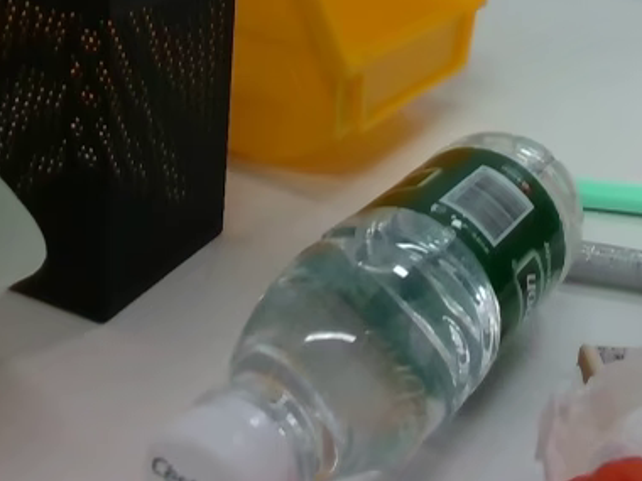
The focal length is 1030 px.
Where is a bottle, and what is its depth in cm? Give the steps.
Pixel: (372, 338)
Edge pixels: (291, 264), (445, 418)
Size in the image = sqrt((445 - 291)^2 + (418 - 264)^2) = 218 px
Real size: about 5.6 cm
Depth = focal length * real size / size in the image = 1030 * 5.6 / 218 = 26.5 cm
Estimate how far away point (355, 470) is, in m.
0.252
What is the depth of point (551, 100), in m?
0.558
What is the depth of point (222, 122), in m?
0.364
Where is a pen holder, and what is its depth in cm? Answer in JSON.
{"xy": [76, 31], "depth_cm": 29.5}
